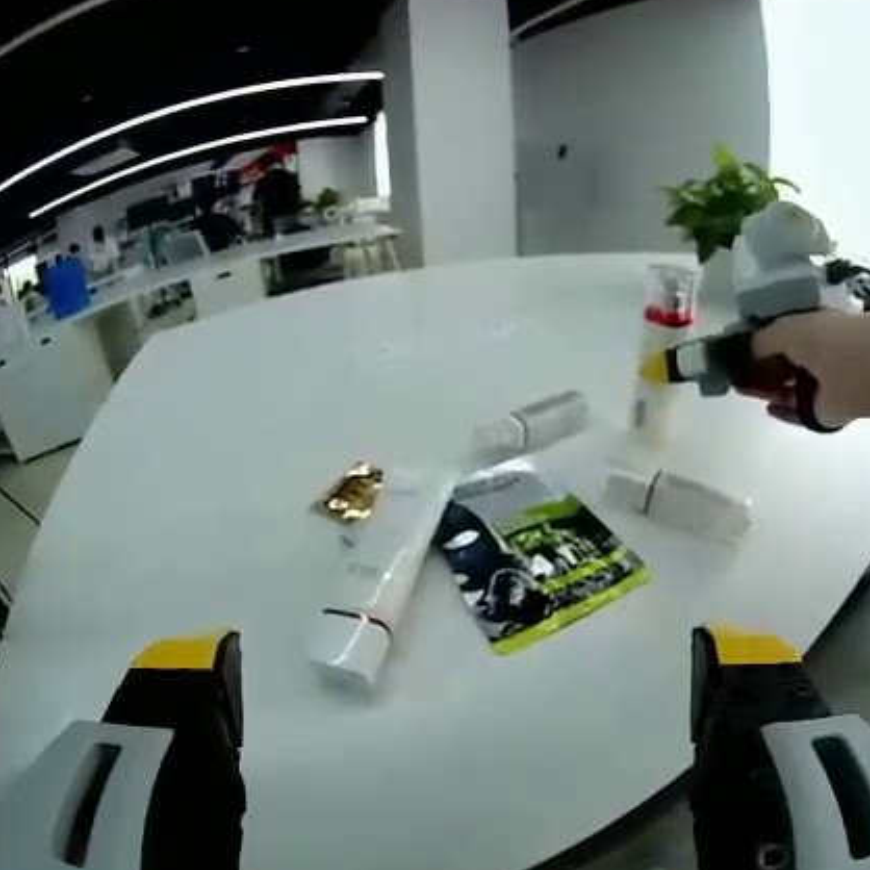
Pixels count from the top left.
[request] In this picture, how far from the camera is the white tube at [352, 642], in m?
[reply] 0.217
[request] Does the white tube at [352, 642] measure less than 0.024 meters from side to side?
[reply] No.
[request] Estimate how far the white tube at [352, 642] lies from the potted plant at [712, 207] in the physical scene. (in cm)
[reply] 108.7
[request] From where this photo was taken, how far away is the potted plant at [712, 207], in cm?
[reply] 77.9
